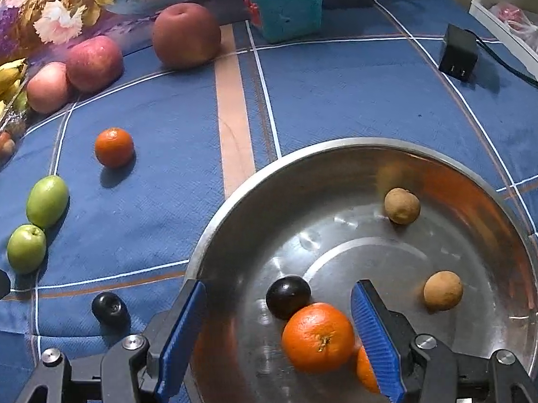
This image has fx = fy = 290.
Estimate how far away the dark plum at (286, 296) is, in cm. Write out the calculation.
Actual size ≈ 2.7 cm
Endpoints: (269, 310), (306, 281)
Size in the image = sqrt((306 - 269)^2 + (310 - 281)^2) = 47 px
Distance = focal length * actual size / size in the image = 290 * 2.7 / 47 = 16.7 cm
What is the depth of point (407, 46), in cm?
28.0
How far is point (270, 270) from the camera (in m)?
0.186
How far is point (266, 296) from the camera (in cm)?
16.4
